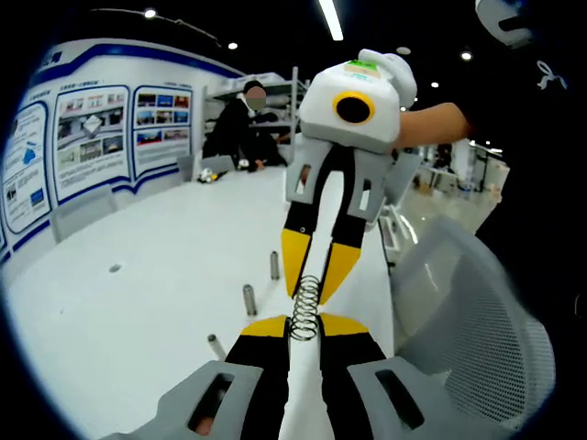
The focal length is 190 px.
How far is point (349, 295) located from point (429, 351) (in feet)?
0.573

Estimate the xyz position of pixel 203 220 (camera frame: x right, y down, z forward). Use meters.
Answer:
(-0.319, -0.013, 0.596)

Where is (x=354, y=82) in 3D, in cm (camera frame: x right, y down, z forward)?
(3.4, -8.7, 9.1)

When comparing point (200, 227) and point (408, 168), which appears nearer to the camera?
point (200, 227)

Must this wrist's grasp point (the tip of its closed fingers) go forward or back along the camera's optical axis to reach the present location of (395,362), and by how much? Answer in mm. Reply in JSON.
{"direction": "back", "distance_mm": 65}

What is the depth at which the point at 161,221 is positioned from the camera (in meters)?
0.577

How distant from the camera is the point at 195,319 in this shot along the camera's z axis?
9.74 inches

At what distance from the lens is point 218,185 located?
3.500ft

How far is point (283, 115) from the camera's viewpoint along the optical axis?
2.191 meters

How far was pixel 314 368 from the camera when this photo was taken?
19.3 cm

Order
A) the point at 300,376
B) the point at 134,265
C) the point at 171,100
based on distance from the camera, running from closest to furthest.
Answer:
the point at 300,376 < the point at 134,265 < the point at 171,100

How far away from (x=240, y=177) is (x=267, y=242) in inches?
37.28

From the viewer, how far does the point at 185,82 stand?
1.761 metres

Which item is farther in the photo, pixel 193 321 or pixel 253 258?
pixel 253 258

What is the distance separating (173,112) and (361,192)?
2.732m

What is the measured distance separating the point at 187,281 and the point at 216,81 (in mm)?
3297

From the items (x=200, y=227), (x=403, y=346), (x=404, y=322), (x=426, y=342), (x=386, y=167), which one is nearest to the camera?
(x=386, y=167)

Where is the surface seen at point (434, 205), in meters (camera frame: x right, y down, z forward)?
(2.891, -0.396, 3.399)

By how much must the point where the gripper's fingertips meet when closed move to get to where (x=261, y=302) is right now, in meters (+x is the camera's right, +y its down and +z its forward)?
(-0.064, 0.070, 0.185)

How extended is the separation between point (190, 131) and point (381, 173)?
112.88 inches

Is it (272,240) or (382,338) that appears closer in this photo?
(382,338)

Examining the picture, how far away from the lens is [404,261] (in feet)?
1.160

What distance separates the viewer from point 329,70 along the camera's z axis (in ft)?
0.307

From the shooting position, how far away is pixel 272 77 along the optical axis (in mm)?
2016

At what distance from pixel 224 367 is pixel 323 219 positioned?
0.589m

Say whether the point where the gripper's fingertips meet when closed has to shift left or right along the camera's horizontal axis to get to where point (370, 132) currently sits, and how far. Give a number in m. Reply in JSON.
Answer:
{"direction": "right", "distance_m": 0.048}

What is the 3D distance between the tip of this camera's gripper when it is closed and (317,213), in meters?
0.073
